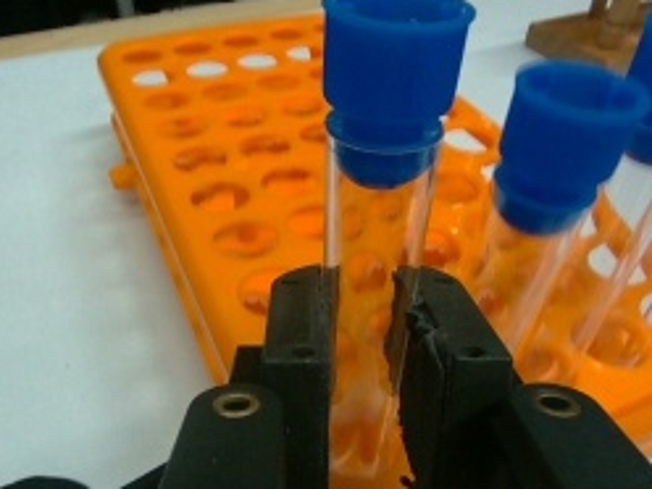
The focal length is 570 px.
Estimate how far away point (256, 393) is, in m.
0.073
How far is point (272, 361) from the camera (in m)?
0.076
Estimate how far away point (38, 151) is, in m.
0.281
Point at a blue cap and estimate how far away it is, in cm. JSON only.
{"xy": [571, 148], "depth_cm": 6.4}
